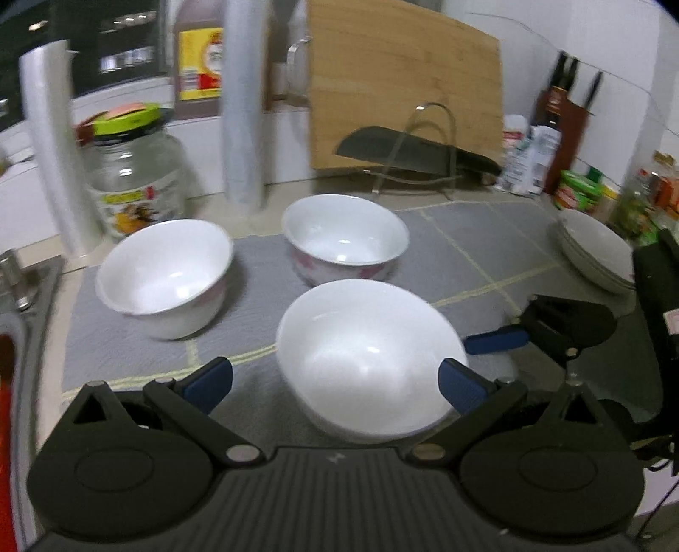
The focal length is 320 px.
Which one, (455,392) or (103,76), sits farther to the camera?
(103,76)

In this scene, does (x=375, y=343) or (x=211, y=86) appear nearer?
(x=375, y=343)

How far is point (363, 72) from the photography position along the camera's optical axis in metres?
0.317

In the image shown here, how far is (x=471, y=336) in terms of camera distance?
0.764ft

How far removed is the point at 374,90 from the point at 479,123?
0.662 feet

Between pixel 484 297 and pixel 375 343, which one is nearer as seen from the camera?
pixel 375 343

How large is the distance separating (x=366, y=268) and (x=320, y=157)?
17.7cm

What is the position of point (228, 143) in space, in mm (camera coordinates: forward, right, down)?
(294, -114, -148)

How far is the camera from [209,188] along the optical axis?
388 millimetres

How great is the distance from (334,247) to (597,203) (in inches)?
23.46

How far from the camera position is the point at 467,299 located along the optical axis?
287mm

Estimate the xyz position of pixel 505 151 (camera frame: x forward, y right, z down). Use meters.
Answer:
(0.487, 0.314, -0.247)

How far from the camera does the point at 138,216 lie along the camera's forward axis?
0.260 meters

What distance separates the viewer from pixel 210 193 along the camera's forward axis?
15.50 inches

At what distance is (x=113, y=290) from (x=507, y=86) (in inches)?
28.39

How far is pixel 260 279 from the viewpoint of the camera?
0.276m

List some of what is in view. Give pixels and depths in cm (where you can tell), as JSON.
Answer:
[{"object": "wire rack", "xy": [416, 149]}, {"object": "wooden cutting board", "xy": [403, 85], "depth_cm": 34.4}, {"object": "knife block", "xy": [564, 110], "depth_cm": 44.3}, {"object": "glass jar", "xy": [131, 191]}]

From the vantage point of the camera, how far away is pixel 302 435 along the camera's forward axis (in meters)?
0.177
